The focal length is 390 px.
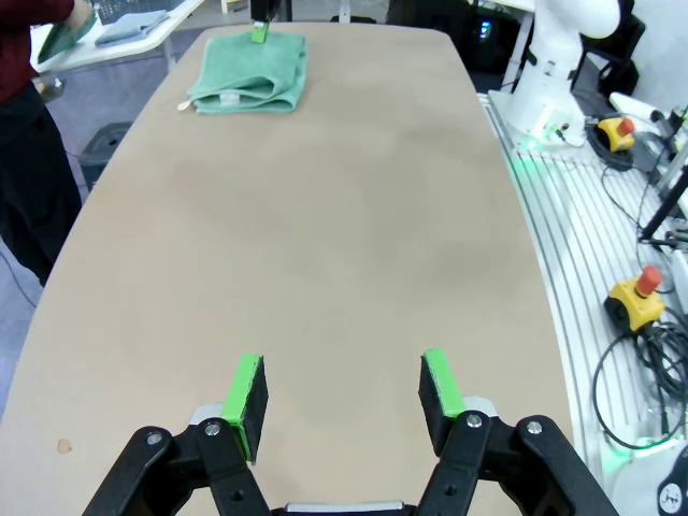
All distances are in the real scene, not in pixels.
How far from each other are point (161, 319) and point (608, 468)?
0.600m

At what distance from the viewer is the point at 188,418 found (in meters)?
0.315

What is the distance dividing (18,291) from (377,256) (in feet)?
5.876

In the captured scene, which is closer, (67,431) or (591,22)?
(67,431)

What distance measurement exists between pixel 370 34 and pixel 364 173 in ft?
1.598

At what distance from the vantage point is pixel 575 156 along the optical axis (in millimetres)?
771

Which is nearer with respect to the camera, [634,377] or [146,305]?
[146,305]

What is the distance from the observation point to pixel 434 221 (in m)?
0.455

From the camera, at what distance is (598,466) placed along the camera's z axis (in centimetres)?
40.6

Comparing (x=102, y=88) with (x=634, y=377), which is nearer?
(x=634, y=377)

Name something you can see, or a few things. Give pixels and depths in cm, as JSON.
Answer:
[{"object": "towel", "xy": [249, 73], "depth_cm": 56.5}]

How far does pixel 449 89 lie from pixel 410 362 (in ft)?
1.691

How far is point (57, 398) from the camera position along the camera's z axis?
0.311 m

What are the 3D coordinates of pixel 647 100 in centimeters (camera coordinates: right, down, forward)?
(248.9, -134.1, 228.3)

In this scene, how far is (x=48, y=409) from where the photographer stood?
0.303 m

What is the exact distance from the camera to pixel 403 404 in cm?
33.1

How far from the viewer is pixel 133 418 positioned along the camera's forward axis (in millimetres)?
310

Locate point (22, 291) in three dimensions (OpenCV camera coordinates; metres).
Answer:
(-1.462, 0.124, 1.348)
